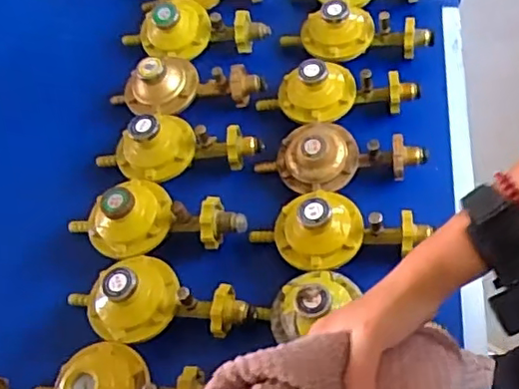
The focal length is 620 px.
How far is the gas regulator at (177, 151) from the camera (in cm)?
63.9
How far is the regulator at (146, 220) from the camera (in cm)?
59.7
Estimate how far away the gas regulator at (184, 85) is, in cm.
68.8
